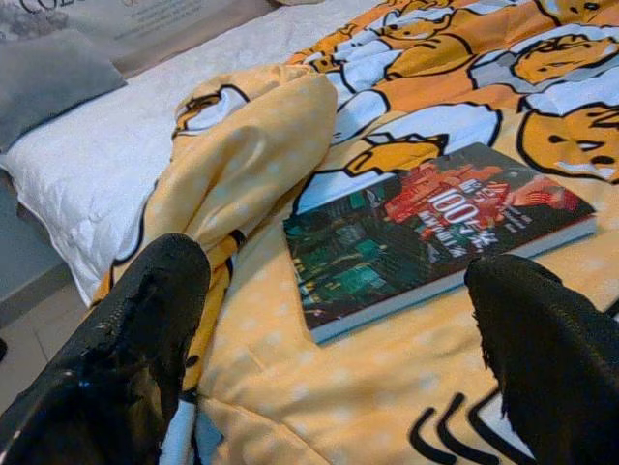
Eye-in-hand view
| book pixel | (435, 233) |
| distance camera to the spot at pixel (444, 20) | 67.8 cm |
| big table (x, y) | No big table in this image |
